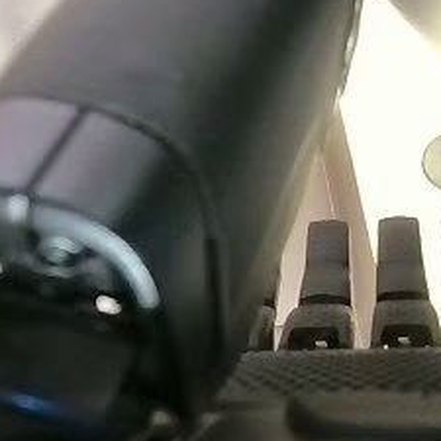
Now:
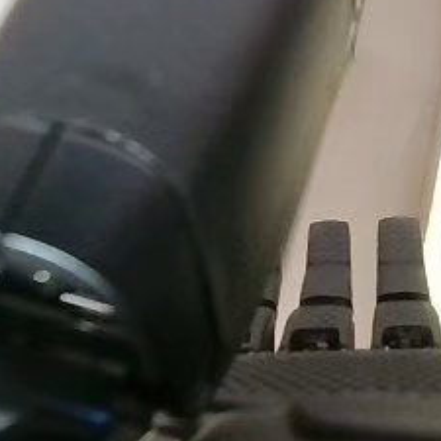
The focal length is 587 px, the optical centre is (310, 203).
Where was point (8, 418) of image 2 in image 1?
on the gripper
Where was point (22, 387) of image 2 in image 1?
on the gripper
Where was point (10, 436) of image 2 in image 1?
on the gripper
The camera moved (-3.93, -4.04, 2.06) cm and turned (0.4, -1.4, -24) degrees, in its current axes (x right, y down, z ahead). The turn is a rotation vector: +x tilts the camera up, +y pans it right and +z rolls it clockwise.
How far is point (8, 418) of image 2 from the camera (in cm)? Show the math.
Same point in image 1: it moves with the camera, so can't triangulate
Estimated depth ≈ 5.1 cm
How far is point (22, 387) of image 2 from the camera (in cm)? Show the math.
Same point in image 1: it moves with the camera, so can't triangulate
Estimated depth ≈ 5.2 cm
